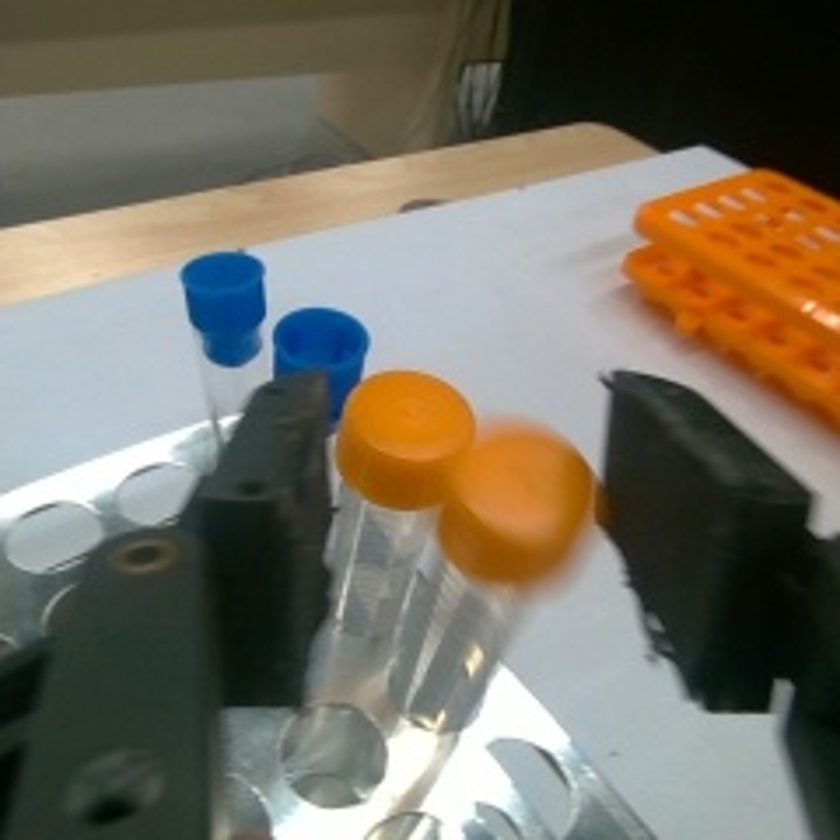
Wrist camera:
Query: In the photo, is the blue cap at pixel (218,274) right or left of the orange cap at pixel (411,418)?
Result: Left
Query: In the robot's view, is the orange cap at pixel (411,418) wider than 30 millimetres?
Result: No
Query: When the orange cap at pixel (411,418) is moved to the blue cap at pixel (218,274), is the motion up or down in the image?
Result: Up
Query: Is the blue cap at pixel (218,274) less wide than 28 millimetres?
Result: Yes
